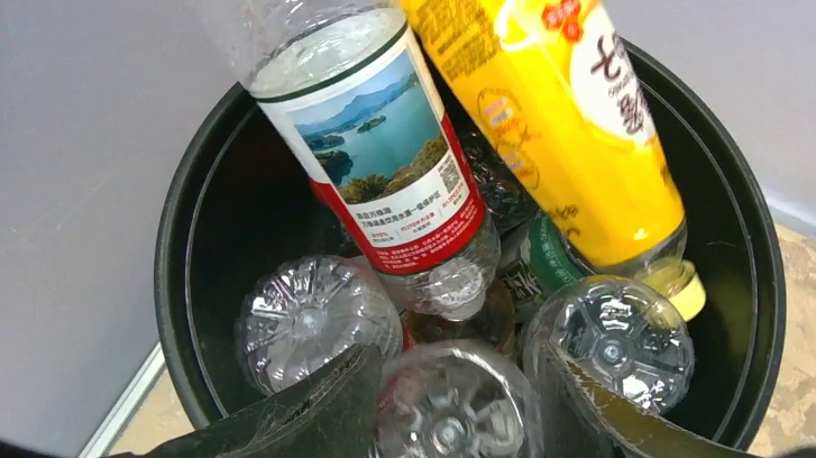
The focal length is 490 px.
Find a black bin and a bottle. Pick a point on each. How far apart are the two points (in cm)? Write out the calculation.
Black bin: at (245, 219), depth ≈ 20.1 cm
Bottle: at (318, 311), depth ≈ 19.0 cm
Difference across the image ≈ 5.1 cm
Depth difference = 20.1 - 19.0 = 1.1 cm
Distance = sqrt(difference across the image^2 + depth difference^2) = sqrt(5.1^2 + 1.1^2) = 5.2 cm
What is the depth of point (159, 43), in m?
0.31
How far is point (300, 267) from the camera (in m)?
0.20
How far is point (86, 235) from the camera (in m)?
0.32
